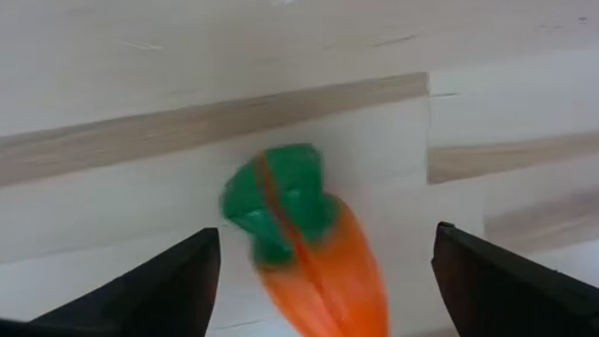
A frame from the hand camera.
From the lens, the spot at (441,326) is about 7.1 inches away.
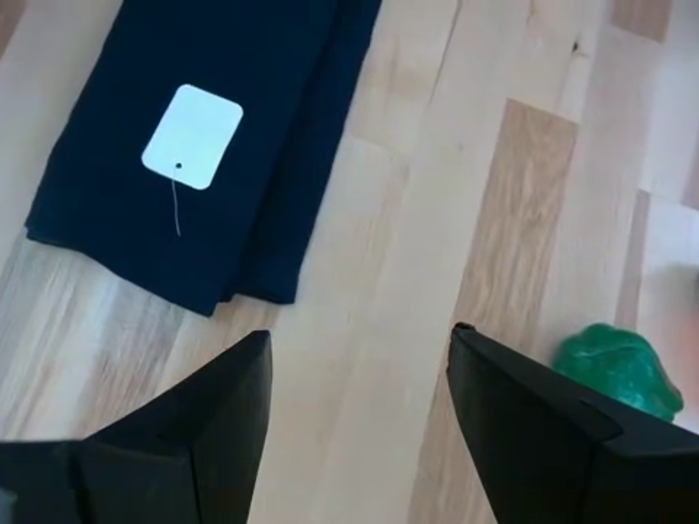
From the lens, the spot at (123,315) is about 8.6 inches away.
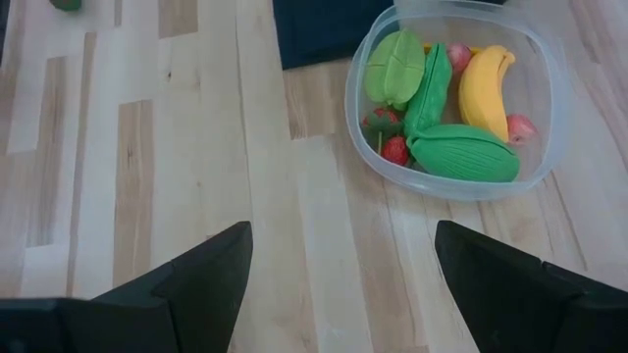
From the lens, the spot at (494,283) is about 3.0 inches away.
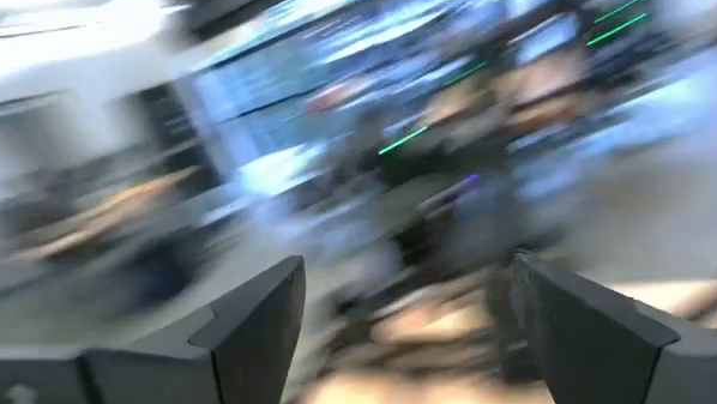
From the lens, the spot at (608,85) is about 120.8 inches away.
